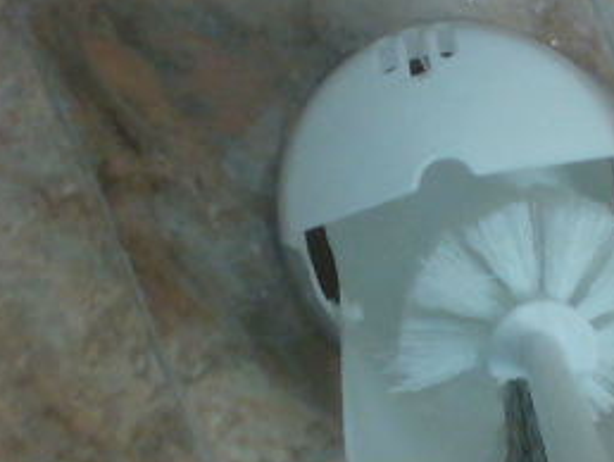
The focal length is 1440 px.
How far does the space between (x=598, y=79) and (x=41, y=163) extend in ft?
0.67

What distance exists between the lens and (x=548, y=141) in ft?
1.10

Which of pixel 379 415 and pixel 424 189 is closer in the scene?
pixel 424 189

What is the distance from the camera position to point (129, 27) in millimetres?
532

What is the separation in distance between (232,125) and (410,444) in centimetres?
16.8

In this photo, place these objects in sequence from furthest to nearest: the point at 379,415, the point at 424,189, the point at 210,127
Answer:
the point at 210,127 → the point at 379,415 → the point at 424,189

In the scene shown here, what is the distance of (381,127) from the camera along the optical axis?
34.2cm

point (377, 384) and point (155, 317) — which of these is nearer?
point (377, 384)

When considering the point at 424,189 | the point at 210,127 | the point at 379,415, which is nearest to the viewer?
the point at 424,189

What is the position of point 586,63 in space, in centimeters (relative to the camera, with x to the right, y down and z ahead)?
(9.9, -6.0, 51.0)

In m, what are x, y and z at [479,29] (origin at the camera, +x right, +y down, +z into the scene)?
(0.042, -0.050, 0.354)

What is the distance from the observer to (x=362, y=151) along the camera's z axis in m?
0.34

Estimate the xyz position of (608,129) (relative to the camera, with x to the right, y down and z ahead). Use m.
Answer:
(0.073, -0.025, 0.349)

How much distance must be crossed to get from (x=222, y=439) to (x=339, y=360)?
0.05 meters

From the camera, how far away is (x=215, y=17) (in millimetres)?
528

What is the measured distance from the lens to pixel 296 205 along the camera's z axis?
359 mm

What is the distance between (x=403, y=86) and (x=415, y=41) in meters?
0.01

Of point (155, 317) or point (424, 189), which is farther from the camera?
point (155, 317)

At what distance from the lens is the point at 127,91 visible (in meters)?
0.53

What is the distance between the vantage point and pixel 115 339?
0.54m

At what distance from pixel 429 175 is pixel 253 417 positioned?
212 millimetres

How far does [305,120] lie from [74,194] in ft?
0.65

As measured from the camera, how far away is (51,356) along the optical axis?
540 mm
